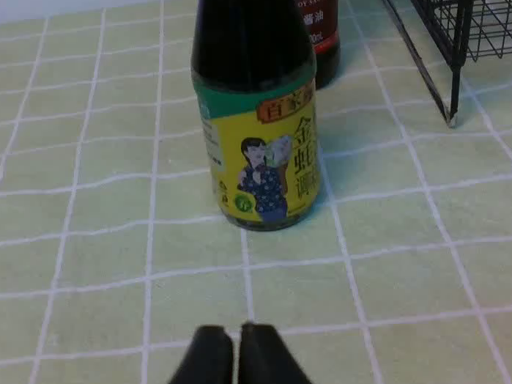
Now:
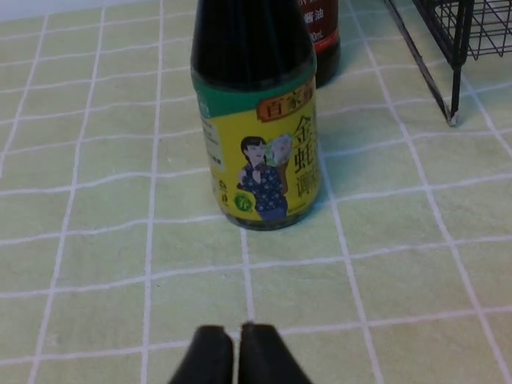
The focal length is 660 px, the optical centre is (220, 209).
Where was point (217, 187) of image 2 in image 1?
[218, 188]
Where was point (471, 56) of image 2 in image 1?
[470, 57]
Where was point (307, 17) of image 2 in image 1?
[307, 19]
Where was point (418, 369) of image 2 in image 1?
[417, 369]
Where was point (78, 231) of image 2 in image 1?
[78, 232]
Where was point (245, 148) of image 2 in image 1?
[245, 149]
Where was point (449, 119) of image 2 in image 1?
[448, 120]
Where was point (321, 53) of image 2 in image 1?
[321, 54]
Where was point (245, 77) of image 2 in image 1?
[245, 78]
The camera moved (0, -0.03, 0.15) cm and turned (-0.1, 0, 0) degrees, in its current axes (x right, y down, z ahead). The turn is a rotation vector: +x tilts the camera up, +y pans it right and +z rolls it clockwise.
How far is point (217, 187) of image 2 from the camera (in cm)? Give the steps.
Match in image 1: (218, 188)
Lens distortion: small
Corrected for the turn = (218, 188) rotated by (0.1, 0, 0) degrees = (218, 187)
Disparity in x = 218 - 217 = 1 px, too small to triangulate
Depth: about 34.0 cm
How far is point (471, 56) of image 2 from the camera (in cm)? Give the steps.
Match in image 1: (470, 57)
Lens distortion: small
Corrected for the turn = (470, 57) rotated by (0.1, 0, 0) degrees = (470, 56)
Disparity in x = 470 - 471 = -1 px, too small to triangulate
Depth: about 43.6 cm
